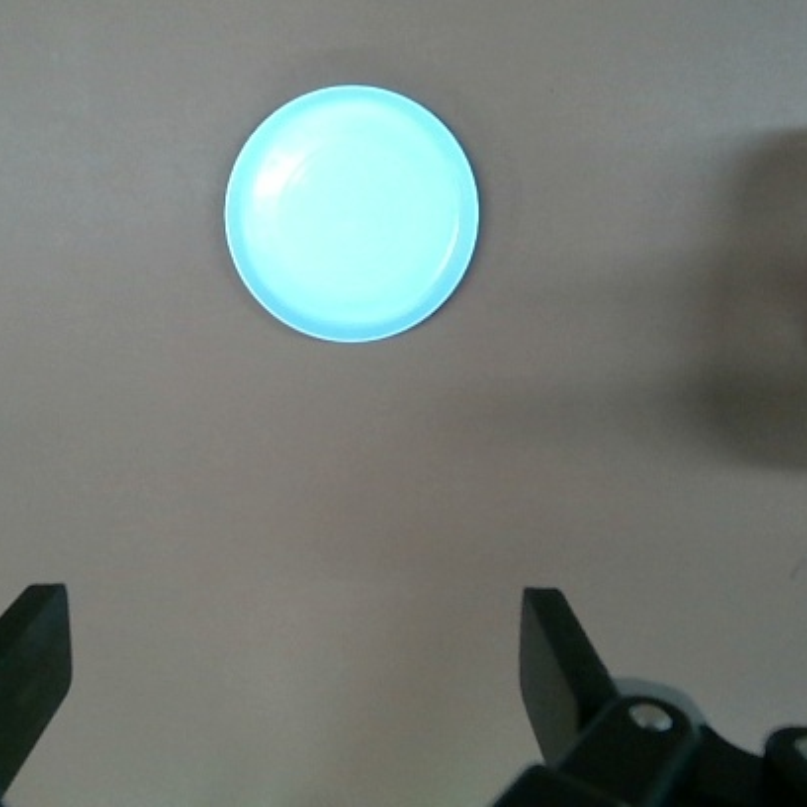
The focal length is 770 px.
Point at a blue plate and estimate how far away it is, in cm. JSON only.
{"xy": [351, 192], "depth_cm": 56.6}
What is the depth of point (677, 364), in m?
0.58
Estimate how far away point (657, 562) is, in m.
0.61
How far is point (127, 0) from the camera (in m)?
0.56
